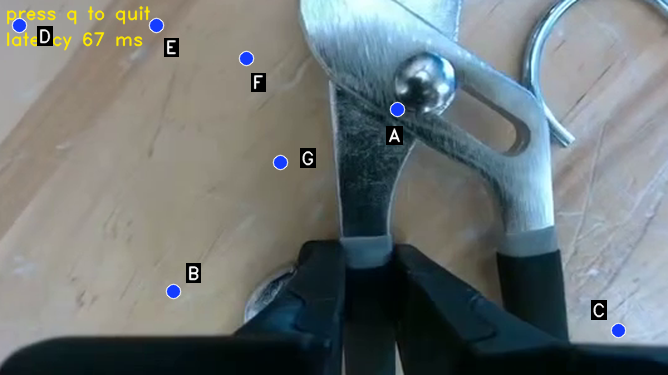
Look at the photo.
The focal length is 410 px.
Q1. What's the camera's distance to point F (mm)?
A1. approx. 92 mm

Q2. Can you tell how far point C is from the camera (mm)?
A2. approx. 107 mm

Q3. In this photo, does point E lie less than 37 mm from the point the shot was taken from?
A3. no

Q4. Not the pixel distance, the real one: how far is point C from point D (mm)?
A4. approx. 164 mm

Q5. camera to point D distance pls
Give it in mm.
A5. approx. 88 mm

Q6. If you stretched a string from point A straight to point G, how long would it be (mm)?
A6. approx. 30 mm

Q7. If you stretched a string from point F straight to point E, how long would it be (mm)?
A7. approx. 21 mm

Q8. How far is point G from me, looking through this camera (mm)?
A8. approx. 96 mm

